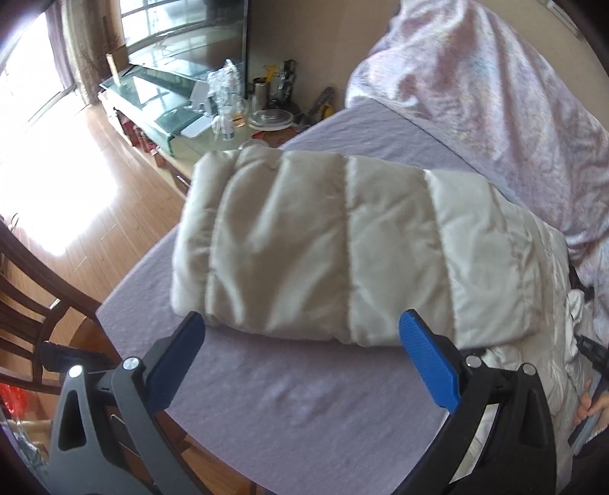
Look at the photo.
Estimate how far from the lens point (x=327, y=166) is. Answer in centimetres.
~18.9 cm
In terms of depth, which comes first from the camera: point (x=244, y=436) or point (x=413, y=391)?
point (x=244, y=436)
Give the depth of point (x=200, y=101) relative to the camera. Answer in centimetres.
~52.0 cm
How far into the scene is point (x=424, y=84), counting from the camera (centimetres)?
~27.1 cm
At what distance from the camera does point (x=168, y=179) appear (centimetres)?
~97.5 cm
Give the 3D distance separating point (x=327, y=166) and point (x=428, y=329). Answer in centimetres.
~15.0 cm
